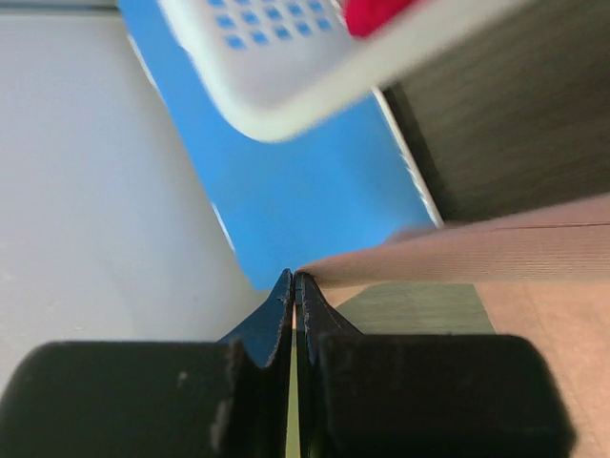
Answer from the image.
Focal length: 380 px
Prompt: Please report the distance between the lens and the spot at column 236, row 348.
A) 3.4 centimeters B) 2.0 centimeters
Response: A

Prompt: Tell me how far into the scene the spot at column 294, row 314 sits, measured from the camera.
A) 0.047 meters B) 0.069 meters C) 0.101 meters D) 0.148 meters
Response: C

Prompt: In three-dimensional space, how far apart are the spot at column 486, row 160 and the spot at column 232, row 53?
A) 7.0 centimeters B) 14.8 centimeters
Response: B

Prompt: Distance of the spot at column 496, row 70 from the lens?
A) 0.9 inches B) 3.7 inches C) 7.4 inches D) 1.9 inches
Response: C

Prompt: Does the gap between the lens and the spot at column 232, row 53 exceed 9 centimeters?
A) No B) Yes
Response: B

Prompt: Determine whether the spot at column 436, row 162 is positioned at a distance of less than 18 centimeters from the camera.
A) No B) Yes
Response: A

